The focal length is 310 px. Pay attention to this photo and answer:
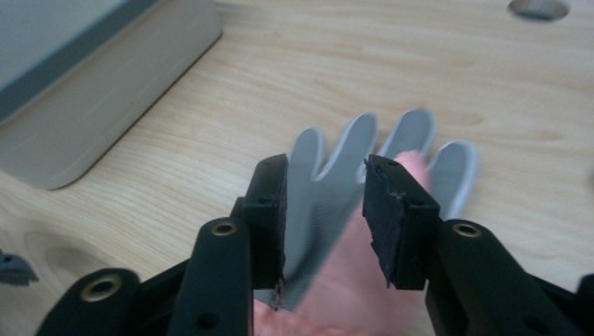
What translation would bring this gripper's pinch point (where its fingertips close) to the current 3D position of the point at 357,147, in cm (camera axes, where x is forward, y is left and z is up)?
(10.7, -3.5, 2.1)

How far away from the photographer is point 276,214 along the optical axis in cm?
7.6

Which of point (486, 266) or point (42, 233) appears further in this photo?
point (42, 233)

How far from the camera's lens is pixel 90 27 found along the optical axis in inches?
8.46

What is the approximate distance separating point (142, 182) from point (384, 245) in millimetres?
213

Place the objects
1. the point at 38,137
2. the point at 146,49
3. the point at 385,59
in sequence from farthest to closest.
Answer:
the point at 385,59 > the point at 146,49 > the point at 38,137

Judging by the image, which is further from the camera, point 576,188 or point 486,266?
point 576,188

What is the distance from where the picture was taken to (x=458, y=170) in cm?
17.4

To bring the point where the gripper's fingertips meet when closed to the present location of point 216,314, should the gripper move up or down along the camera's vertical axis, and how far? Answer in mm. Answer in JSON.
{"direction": "down", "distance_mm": 17}

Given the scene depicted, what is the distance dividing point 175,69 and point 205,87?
3.6 cm

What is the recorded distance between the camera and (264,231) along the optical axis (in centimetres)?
7.7

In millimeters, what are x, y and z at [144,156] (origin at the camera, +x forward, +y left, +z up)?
(257, 128, 10)

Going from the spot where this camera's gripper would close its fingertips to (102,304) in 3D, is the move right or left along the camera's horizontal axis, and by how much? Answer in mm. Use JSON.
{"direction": "left", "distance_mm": 42}

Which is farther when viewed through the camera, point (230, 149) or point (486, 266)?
point (230, 149)

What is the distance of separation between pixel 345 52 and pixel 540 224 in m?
0.213

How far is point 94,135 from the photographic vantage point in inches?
9.77

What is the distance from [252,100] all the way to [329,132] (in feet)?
0.270

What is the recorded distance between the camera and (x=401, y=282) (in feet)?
0.261

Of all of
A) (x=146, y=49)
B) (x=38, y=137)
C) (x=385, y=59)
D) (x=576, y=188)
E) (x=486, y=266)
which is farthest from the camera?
(x=385, y=59)

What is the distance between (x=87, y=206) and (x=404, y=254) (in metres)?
0.247

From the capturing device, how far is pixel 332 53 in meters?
0.301

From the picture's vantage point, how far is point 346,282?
6.05 inches

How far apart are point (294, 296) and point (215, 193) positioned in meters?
0.102

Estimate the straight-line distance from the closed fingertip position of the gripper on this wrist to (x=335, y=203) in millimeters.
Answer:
83

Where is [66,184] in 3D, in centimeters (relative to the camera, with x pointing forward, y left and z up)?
(24.6, 18.8, -1.3)

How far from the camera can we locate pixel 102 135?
0.255 meters

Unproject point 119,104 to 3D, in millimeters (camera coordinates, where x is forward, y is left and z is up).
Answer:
(259, 151, 54)
